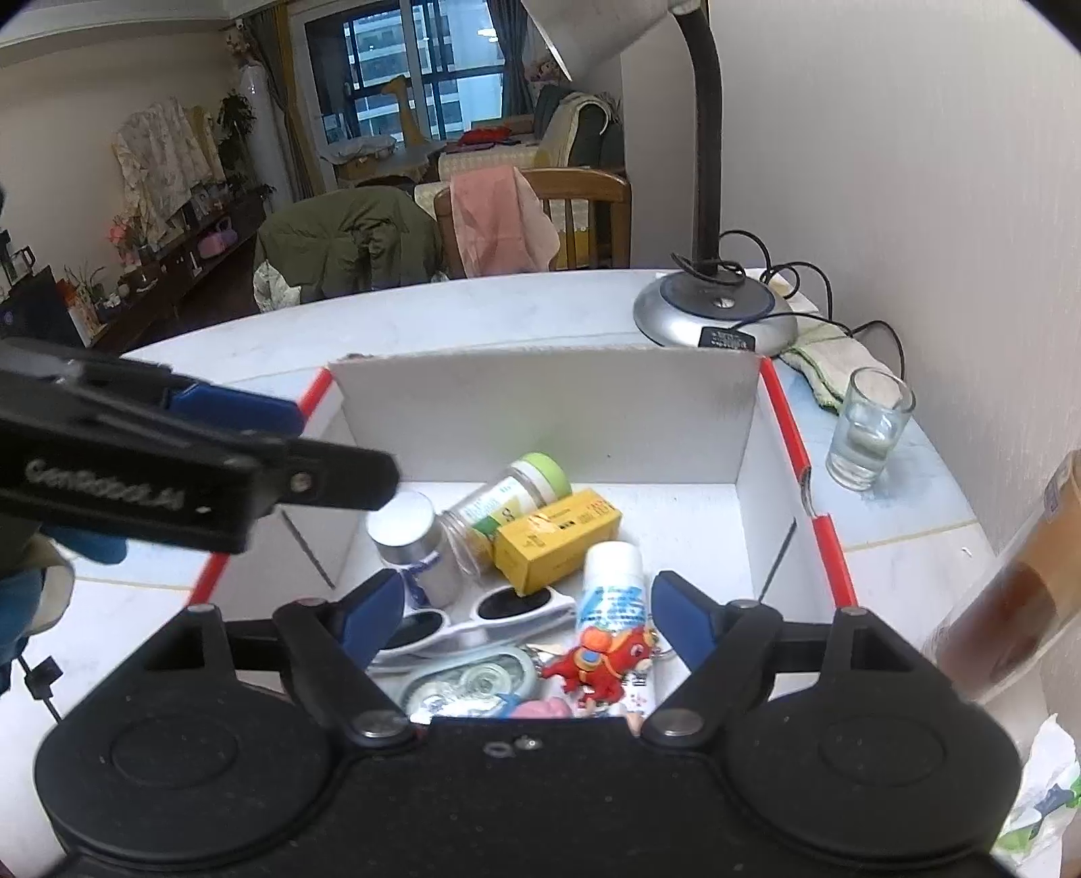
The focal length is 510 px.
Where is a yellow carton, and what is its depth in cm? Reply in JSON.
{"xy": [558, 541], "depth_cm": 27.7}
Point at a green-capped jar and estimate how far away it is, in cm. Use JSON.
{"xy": [506, 502], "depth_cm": 29.7}
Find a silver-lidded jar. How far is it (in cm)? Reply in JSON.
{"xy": [413, 541], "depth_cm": 25.1}
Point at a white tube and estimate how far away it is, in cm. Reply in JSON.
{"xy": [613, 587], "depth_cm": 26.0}
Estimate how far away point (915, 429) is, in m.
0.36
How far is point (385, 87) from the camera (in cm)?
360.1
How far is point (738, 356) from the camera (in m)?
0.28
